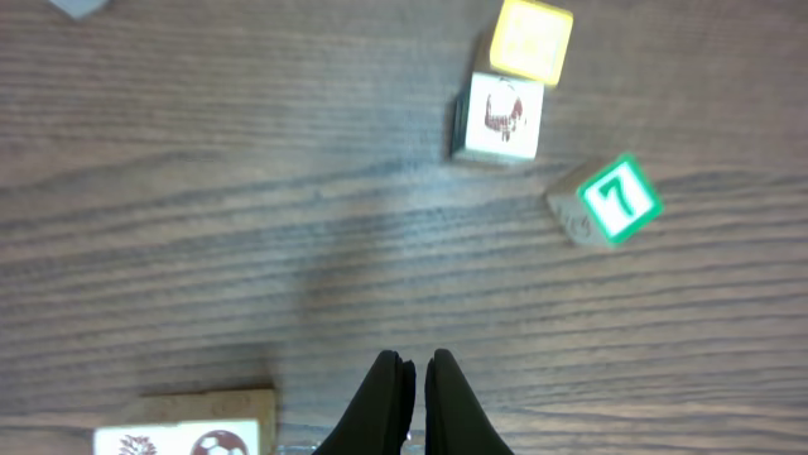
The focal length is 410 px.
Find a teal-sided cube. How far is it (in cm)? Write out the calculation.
Position in the image: (604, 201)
Opposite edges: (564, 228), (644, 177)
Size in pixels = sqrt((644 - 564)^2 + (228 - 177)^2) = 95 px
True size: about 4.0 cm
Distance from the camera = focal length * true size / size in pixels = 410 * 4.0 / 95 = 17.3 cm
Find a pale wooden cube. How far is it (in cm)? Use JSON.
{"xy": [498, 113], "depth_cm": 16.5}
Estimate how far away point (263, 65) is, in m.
0.186
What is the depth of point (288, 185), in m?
0.187
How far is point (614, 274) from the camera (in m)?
0.203
